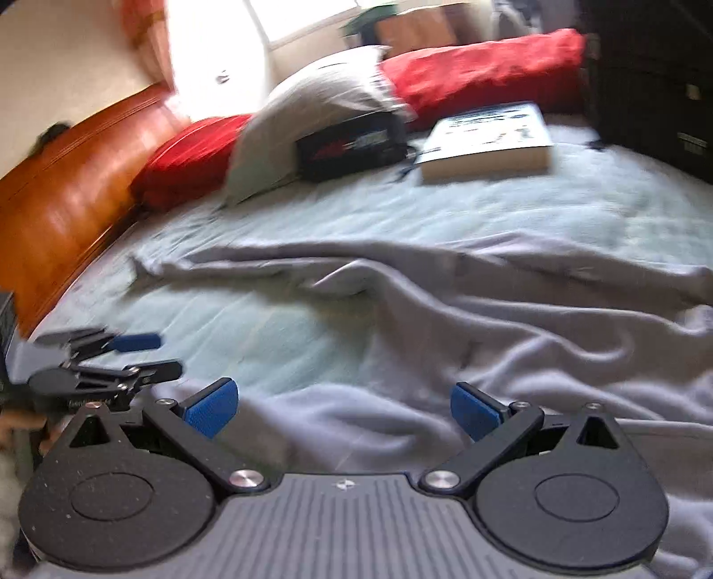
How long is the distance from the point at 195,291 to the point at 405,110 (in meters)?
0.451

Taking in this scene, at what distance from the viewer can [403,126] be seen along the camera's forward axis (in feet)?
1.582

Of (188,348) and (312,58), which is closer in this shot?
(188,348)

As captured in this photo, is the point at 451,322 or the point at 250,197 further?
the point at 250,197

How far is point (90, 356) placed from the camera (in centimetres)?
24.8

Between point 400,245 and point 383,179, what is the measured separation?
25.5 centimetres

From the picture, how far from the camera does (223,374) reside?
0.883 feet

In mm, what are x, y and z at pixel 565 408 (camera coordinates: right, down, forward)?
(111, 51, 136)

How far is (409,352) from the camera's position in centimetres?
20.2

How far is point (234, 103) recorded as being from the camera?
1.800 m

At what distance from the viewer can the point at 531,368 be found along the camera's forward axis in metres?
0.158

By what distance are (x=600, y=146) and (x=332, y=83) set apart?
522 mm

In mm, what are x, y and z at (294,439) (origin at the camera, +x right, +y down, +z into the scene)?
(-27, 70, 164)

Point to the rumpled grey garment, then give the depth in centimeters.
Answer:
(512, 329), 17.5 centimeters

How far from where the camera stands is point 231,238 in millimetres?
519

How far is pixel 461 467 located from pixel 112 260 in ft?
3.624

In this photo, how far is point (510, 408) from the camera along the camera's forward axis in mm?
88

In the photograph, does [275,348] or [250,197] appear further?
[250,197]
